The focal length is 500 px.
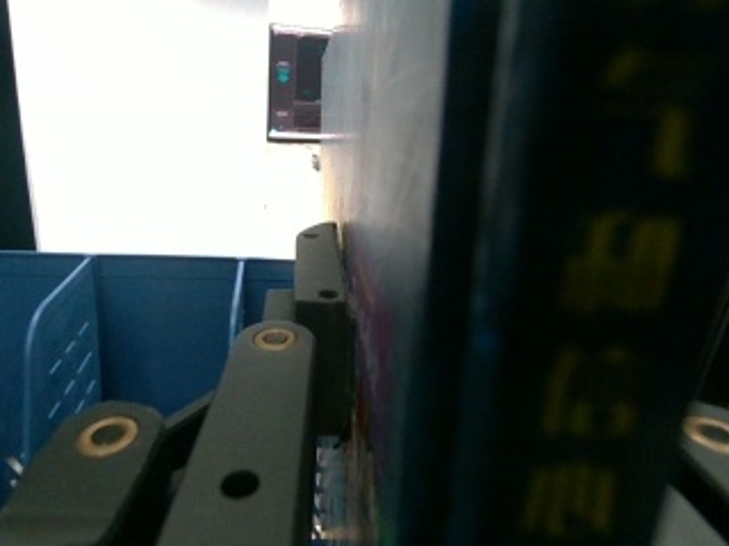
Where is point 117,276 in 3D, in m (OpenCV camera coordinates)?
(-0.139, 0.002, 0.267)

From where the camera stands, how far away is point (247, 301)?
0.941ft

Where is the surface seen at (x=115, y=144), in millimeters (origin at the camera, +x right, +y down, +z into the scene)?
(-707, -365, 1347)

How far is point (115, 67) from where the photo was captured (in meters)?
1.290

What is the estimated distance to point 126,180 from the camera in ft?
4.583

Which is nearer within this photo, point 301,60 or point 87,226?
point 87,226

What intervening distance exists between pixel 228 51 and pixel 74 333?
139.8 cm

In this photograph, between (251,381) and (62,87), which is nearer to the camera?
(251,381)

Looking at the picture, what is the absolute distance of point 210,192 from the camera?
152.8 centimetres

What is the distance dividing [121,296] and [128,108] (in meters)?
1.278

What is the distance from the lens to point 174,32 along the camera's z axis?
1346 millimetres

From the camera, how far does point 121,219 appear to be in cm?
142.8

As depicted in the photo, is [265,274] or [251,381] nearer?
[251,381]

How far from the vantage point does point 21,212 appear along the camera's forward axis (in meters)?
0.999

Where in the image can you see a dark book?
(531,283)

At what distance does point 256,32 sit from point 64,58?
1.752 ft

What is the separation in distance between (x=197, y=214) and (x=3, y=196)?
0.600 m

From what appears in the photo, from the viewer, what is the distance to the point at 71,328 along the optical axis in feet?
0.769
